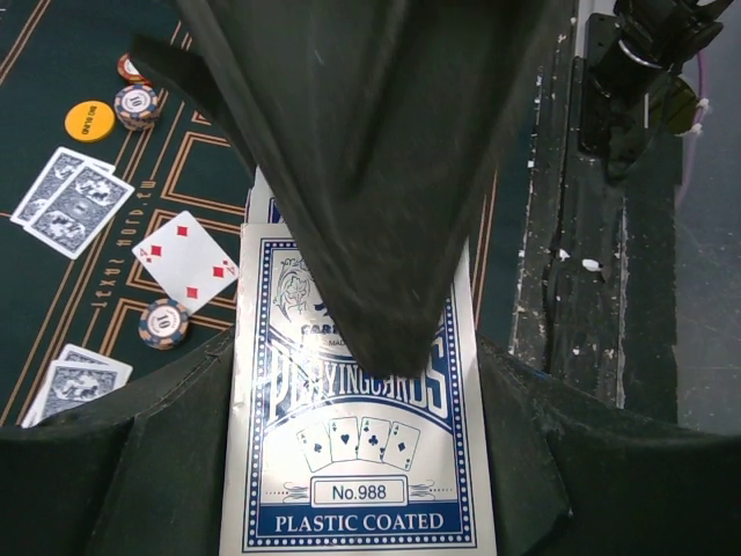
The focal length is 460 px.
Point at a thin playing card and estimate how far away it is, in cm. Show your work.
Location: (88, 199)
Opposite edges: (49, 244), (109, 175)
Size in pixels = sqrt((109 - 49)^2 + (244 - 175)^2) = 91 px
Physical size ≈ 8.5 cm
Depth = focal length * physical size / size in pixels = 460 * 8.5 / 91 = 43.0 cm
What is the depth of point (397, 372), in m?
0.087
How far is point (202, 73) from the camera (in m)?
0.157
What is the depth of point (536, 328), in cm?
43.1
